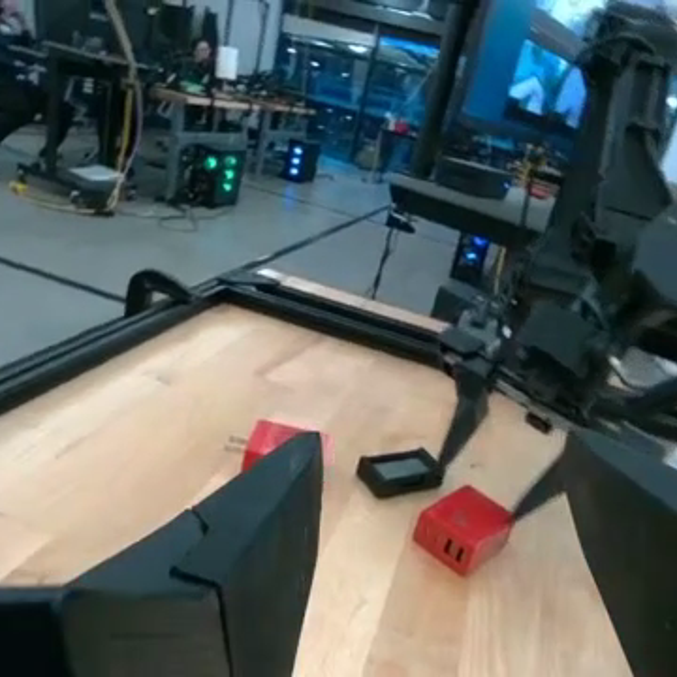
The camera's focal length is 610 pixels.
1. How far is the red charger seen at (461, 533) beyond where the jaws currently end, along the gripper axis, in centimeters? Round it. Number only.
23
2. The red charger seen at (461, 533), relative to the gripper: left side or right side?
right
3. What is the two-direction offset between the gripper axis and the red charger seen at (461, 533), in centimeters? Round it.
4 to the right, 19 down
